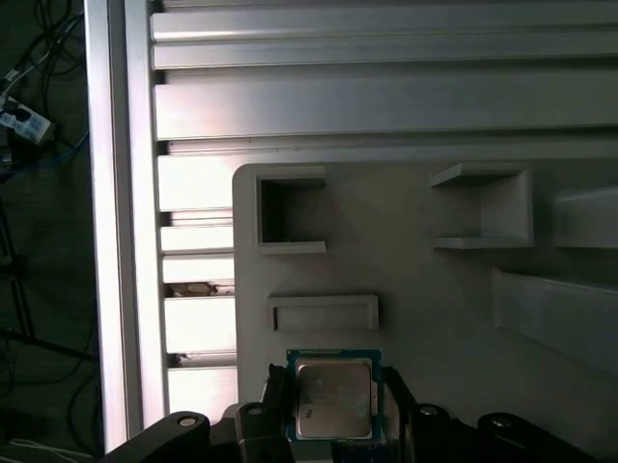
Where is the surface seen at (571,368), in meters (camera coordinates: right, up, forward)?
(0.147, -0.074, 0.211)

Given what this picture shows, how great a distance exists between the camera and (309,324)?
199mm

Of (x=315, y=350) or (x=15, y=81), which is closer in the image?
(x=315, y=350)

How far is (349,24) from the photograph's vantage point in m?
0.21

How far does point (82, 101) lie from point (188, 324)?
1079 millimetres

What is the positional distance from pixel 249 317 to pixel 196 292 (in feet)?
0.12

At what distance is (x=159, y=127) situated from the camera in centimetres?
21.2

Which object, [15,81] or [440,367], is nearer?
[440,367]

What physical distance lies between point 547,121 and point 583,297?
118 millimetres

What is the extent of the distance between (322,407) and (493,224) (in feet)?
0.41

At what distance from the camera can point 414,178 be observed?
0.680ft

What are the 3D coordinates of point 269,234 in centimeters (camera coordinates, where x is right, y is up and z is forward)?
(-1.9, 0.1, 19.0)

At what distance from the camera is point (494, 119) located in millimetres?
215

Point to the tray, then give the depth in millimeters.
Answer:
(435,319), 209 millimeters

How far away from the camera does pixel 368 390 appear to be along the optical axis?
144 mm

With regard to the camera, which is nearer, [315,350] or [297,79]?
[315,350]

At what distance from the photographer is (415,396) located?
21.0 centimetres

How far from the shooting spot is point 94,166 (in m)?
0.21
